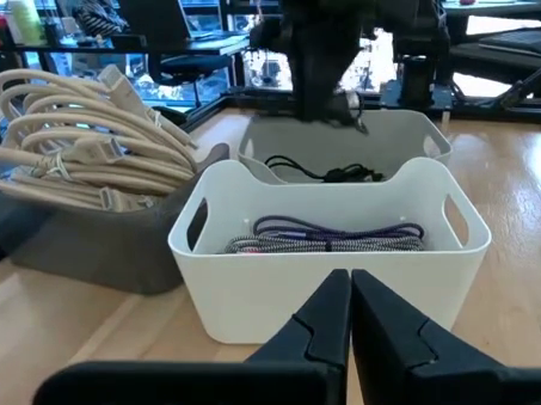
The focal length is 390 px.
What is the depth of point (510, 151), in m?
0.555
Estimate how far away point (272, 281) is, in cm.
22.8
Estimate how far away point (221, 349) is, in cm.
26.4
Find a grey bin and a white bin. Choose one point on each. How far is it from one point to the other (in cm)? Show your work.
Grey bin: at (104, 249), depth ≈ 29.2 cm
White bin: at (250, 288), depth ≈ 23.3 cm
Offset in the image plane ≈ 12.2 cm
Depth offset = 29.2 - 23.3 = 5.9 cm
Distance = sqrt(offset in the image plane^2 + depth offset^2) = sqrt(12.2^2 + 5.9^2) = 13.6 cm
